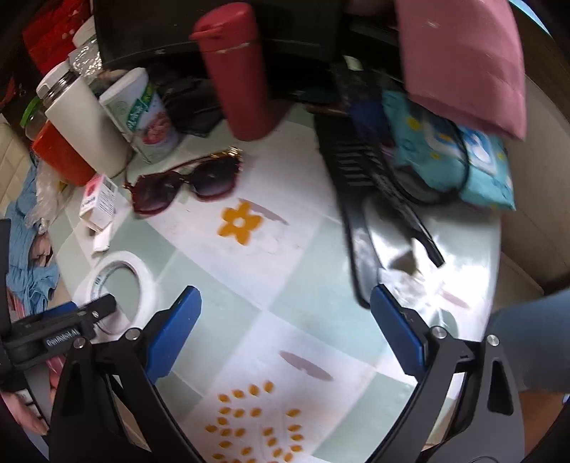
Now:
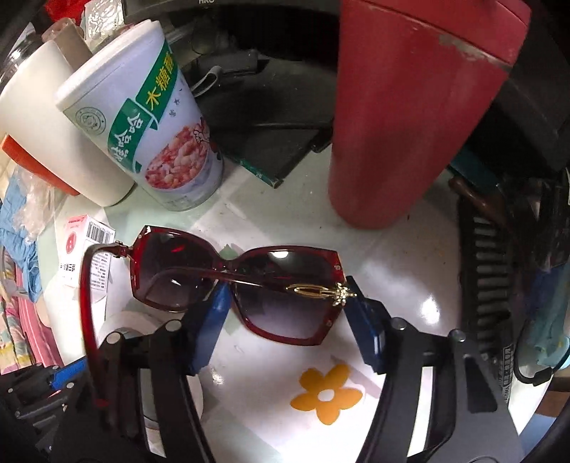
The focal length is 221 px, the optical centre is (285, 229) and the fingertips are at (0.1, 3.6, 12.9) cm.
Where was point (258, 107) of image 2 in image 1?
[195, 104]
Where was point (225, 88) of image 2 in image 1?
[177, 101]
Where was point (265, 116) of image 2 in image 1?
[199, 107]
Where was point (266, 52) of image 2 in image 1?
[198, 76]
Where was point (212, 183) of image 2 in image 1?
[174, 143]
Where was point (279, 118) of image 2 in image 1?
[206, 107]
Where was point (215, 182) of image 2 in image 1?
[175, 143]
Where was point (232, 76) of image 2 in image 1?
[180, 94]
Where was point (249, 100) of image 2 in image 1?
[190, 103]
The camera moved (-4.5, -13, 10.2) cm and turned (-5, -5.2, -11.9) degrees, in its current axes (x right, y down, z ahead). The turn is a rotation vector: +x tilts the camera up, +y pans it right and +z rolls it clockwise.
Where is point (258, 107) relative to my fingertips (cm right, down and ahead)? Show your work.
Match in image 1: (195, 104)
Lens distortion: too large to triangulate
Estimated depth ≈ 16.6 cm
Right of the camera ≈ -2.4 cm
Down from the camera ≈ -10.4 cm
From the fingertips = (right, down, depth) − fingertips = (-2.4, -10.4, 16.6) − (0.1, 3.6, 12.9) = (-2.5, -14.0, 3.7) cm
If I closed now, would that point be between the fingertips? no
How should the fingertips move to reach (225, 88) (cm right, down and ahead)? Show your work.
Match in image 1: (177, 101)
Lens distortion: too large to triangulate
Estimated depth ≈ 18.1 cm
Right of the camera ≈ -6.0 cm
Down from the camera ≈ -14.0 cm
From the fingertips = (right, down, depth) − fingertips = (-6.0, -14.0, 18.1) − (0.1, 3.6, 12.9) = (-6.1, -17.6, 5.2) cm
If I closed now, would that point be between the fingertips? no
